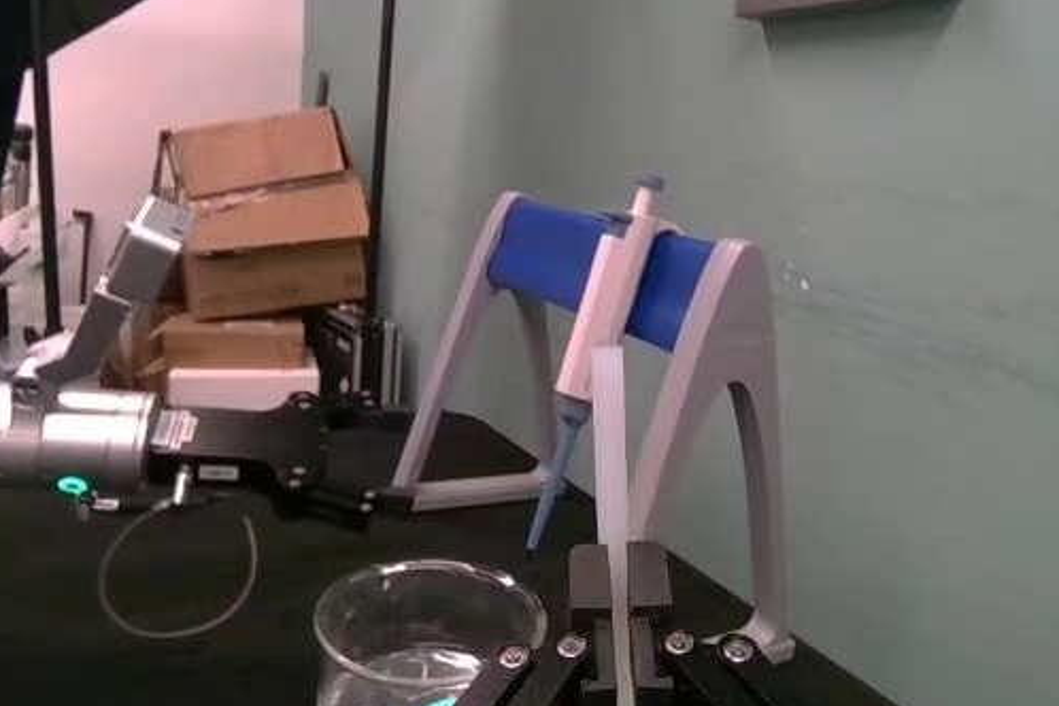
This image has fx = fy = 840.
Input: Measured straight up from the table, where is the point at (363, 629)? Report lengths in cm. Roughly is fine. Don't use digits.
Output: nine centimetres
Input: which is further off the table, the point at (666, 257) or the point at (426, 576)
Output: the point at (666, 257)
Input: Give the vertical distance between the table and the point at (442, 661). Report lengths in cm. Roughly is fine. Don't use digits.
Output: eight centimetres
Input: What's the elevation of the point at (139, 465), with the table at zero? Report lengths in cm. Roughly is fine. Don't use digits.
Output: twelve centimetres
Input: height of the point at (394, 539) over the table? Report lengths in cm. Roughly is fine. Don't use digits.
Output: zero centimetres
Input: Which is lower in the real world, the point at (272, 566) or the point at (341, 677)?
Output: the point at (272, 566)
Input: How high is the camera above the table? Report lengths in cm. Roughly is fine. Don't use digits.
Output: thirty-one centimetres
